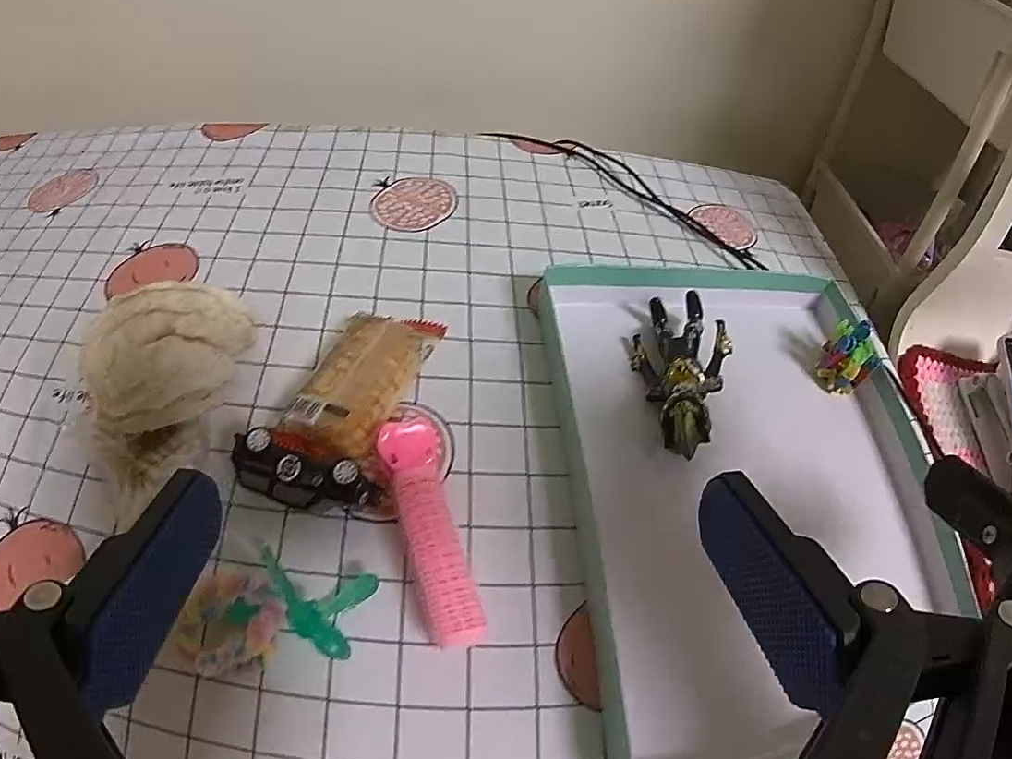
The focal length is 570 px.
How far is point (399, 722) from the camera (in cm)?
18.6
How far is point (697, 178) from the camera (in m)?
0.487
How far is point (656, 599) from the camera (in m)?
0.227
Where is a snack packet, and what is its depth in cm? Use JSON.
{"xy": [338, 414], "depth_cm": 25.5}
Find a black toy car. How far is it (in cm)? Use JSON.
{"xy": [271, 468], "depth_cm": 23.3}
